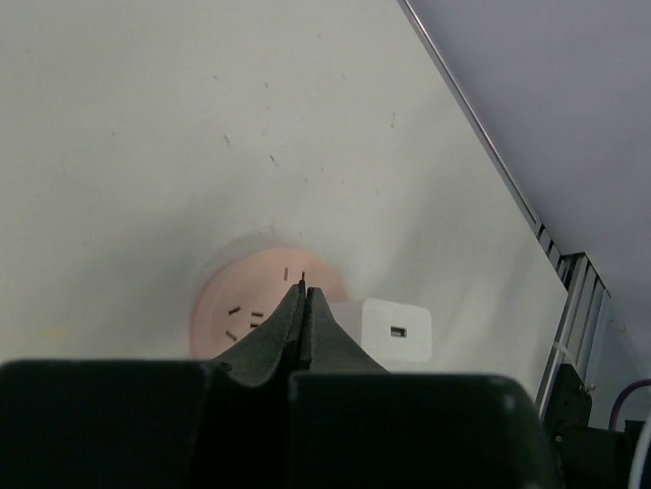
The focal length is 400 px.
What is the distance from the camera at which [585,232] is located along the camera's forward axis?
561 mm

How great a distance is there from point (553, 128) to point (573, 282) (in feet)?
0.708

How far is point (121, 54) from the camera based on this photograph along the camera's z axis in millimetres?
235

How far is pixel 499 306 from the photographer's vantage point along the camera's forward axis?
427 mm

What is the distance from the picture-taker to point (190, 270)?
0.235 m

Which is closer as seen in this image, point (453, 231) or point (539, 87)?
point (453, 231)

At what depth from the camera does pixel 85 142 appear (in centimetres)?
21.5

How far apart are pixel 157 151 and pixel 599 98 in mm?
479

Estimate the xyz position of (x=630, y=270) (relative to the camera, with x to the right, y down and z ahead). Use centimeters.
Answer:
(43.6, 3.3, 56.1)

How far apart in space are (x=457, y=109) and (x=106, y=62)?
0.361 meters

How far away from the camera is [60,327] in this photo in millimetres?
192

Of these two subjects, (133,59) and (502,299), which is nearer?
(133,59)

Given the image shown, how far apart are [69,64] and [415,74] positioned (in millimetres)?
319

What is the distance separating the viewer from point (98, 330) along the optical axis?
0.201 metres

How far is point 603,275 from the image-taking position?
0.590 m

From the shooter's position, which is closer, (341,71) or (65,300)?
(65,300)

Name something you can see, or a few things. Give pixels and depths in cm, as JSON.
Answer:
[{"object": "adapter", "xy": [398, 331], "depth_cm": 21.2}, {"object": "pink socket", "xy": [239, 306], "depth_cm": 22.0}]

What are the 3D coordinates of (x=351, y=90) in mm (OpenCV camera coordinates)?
(24, -139, 352)
